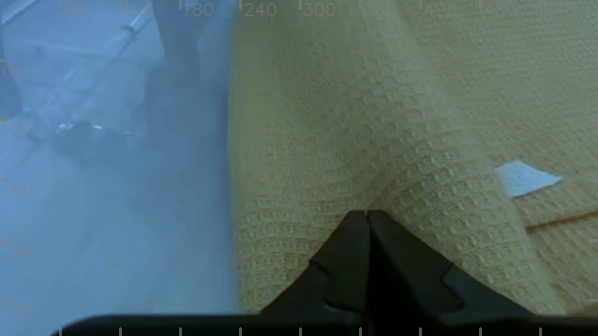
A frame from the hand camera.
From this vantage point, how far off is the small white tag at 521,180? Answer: 0.138 metres
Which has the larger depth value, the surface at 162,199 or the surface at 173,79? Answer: the surface at 173,79
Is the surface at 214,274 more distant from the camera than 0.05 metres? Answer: yes
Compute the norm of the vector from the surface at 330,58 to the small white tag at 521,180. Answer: 0.079 metres
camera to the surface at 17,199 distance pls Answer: 0.139 metres
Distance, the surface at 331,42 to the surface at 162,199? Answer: 0.079 metres
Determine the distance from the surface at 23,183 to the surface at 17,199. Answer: 0.007 metres
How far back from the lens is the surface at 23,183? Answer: 0.143 metres
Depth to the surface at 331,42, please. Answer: 0.146 metres
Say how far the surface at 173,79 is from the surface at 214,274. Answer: 0.095 metres
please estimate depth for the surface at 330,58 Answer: 0.143 metres
